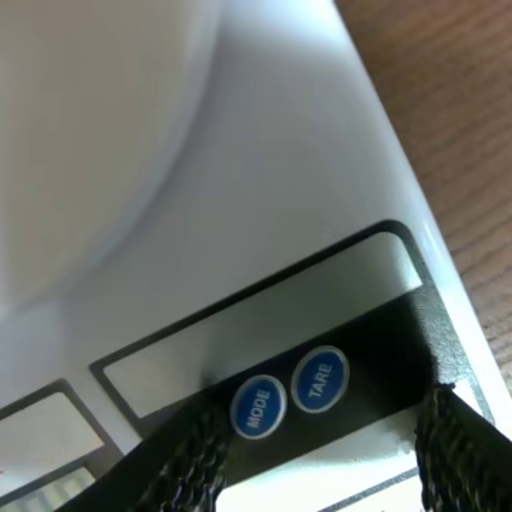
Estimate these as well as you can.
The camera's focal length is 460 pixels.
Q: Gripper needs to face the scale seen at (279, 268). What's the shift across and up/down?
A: Left by 0.7 centimeters, up by 3.1 centimeters
